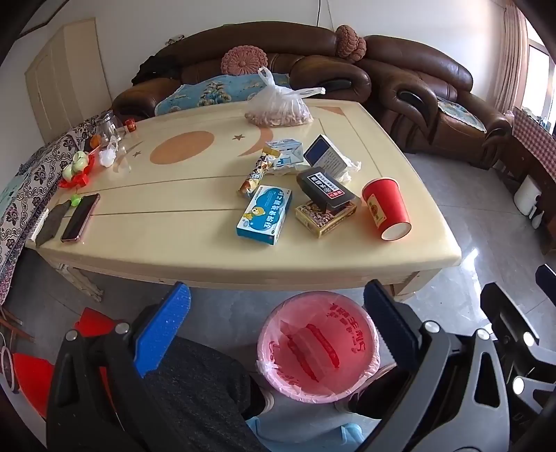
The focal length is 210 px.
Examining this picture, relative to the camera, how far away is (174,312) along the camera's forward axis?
0.295ft

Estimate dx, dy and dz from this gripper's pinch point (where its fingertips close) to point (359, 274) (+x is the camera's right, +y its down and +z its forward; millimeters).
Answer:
(122, 41, 169)

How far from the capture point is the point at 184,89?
126.9cm

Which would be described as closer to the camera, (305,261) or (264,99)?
(305,261)

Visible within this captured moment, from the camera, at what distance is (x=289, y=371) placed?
484 mm

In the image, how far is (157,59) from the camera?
1221 millimetres

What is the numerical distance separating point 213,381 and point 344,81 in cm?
141.1

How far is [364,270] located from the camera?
29.6 cm

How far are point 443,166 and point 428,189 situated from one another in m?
0.468

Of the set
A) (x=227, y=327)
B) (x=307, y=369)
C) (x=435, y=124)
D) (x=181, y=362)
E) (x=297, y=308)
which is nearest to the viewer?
(x=181, y=362)

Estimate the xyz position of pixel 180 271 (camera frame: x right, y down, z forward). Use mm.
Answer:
(-155, 76, 309)

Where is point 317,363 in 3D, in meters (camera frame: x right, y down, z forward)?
(0.125, 0.443, 0.565)

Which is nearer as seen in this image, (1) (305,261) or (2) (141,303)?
(1) (305,261)

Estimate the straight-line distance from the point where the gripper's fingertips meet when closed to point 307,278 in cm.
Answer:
19.0

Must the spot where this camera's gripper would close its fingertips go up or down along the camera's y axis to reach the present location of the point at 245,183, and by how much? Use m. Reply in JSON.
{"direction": "up", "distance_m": 0.107}

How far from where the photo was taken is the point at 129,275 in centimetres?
33.7

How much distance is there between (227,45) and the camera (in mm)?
1262

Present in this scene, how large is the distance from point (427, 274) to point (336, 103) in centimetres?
73.6

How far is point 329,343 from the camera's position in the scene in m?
0.578

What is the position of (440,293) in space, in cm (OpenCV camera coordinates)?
(67.9, 29.4, 67.2)

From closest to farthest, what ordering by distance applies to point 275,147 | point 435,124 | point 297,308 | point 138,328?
1. point 138,328
2. point 275,147
3. point 297,308
4. point 435,124

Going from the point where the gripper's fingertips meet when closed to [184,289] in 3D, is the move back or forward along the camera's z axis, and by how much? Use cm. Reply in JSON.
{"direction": "back", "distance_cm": 2.8}

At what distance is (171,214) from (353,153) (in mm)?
439

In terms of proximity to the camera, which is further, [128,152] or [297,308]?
[128,152]

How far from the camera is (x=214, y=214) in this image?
1.222ft

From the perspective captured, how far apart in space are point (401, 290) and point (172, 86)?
1918mm

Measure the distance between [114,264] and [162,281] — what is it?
0.112 meters
